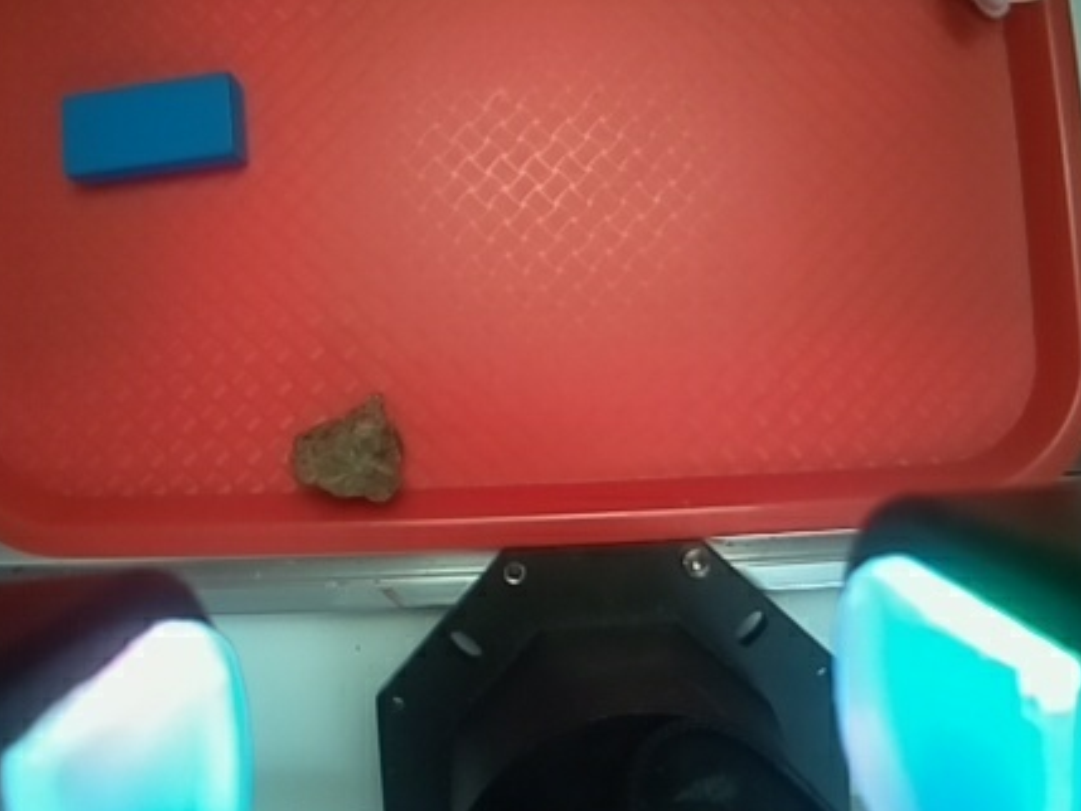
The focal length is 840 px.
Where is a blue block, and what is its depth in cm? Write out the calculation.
Pixel: (157, 127)
Opposite edges: (147, 83), (158, 173)
Size in the image = sqrt((158 - 147)^2 + (173 - 83)^2) = 91 px
True size: about 3.3 cm
Depth = focal length * true size / size in the image = 840 * 3.3 / 91 = 30.5 cm
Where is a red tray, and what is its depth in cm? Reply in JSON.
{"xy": [537, 464], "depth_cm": 28.8}
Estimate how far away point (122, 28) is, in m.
0.299
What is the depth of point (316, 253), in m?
0.293
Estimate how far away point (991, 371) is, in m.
0.294
